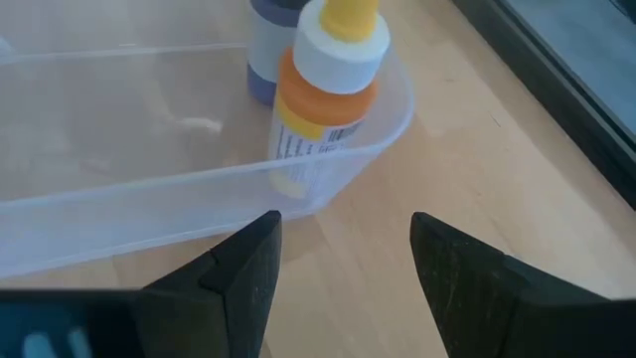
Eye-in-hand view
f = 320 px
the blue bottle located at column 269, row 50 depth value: 16.5 centimetres
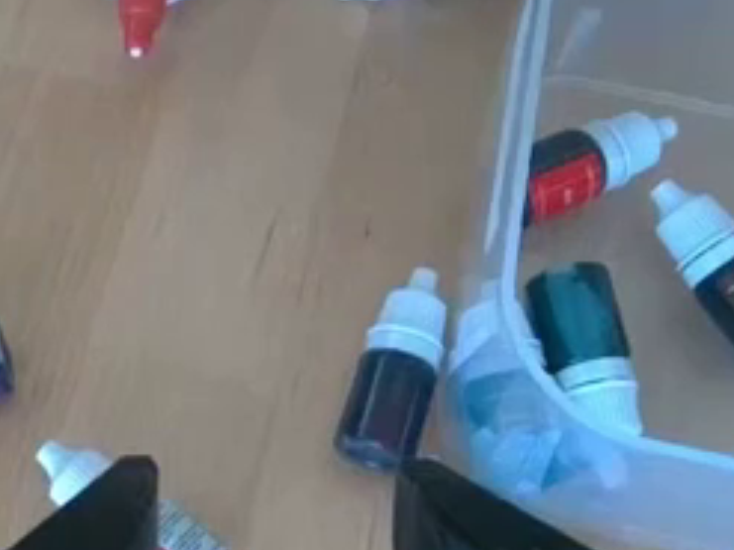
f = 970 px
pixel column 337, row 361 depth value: 23.7 centimetres
